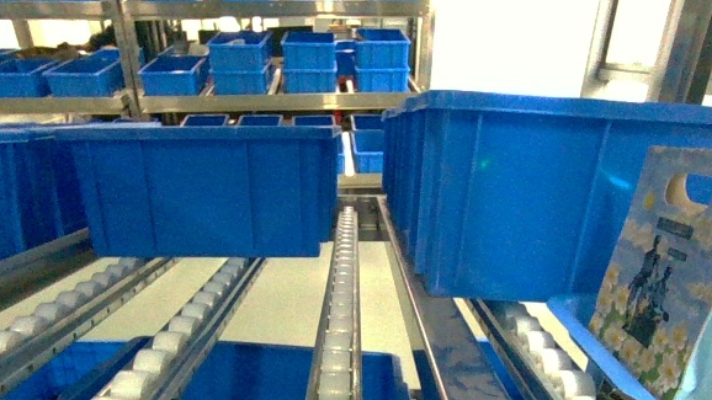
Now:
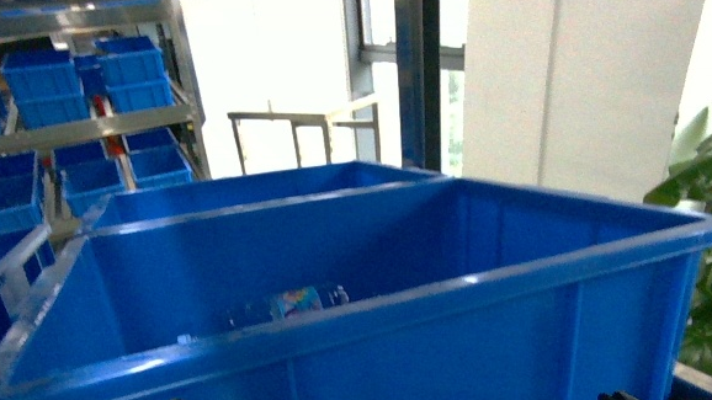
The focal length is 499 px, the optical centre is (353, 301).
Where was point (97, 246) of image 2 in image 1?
[407, 119]
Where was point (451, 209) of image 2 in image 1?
hidden
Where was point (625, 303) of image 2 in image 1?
out of view
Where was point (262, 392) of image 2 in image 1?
[581, 144]
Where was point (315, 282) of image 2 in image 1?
hidden
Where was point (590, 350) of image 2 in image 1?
out of view
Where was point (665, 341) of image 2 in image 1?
out of view
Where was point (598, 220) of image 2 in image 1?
out of view
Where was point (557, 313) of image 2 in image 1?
out of view
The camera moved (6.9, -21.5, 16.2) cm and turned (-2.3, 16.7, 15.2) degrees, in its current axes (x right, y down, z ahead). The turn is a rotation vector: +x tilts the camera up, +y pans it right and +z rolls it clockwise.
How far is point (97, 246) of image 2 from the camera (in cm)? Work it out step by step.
Same point in image 1: (407, 119)
Lens distortion: small
Without the rotation = (407, 119) rotated by (2.3, -16.7, -15.2) degrees = (207, 103)
Parallax in y = 103 - 246 = -143 px
Pixels from centre = 103 - 301 = -198 px
Depth = (focal length · move down - pixels from centre · move ahead) / parallax = (499 · (-21.5) - (-198) · 16.2) / (-143) = (-10728.5 - (-3207.6)) / (-143) = -7520.9 / (-143) = 52.6 cm
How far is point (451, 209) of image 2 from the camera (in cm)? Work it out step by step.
Same point in image 1: hidden, so can't triangulate
Depth by eye ≈ 65.7 cm
